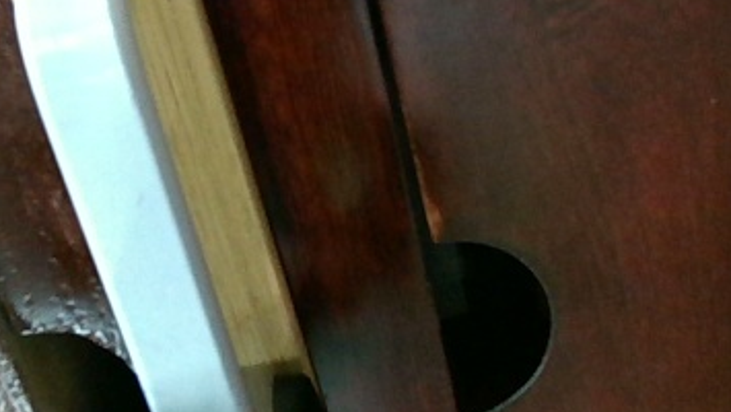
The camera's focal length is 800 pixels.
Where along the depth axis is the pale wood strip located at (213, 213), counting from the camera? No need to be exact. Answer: Roughly 14 centimeters.
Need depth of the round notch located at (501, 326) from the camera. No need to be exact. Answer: Depth: 16 centimeters.
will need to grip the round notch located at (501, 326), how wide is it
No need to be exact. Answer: Just about 2 centimeters.
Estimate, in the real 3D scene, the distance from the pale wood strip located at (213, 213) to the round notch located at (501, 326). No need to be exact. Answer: Straight line: 6 centimeters.
